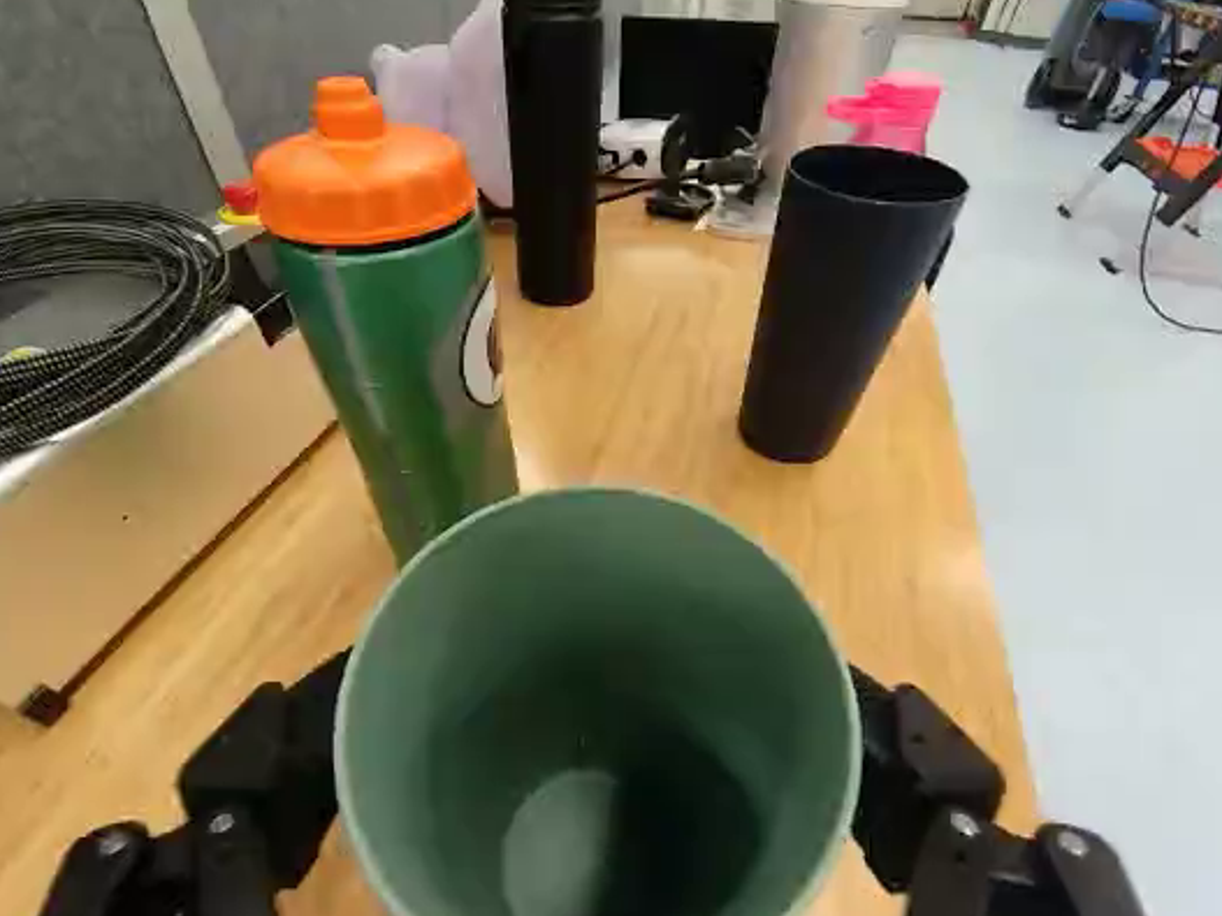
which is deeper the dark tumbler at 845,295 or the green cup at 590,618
dark tumbler
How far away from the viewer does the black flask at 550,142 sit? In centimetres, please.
41.5
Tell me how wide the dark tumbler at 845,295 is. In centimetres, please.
7.5
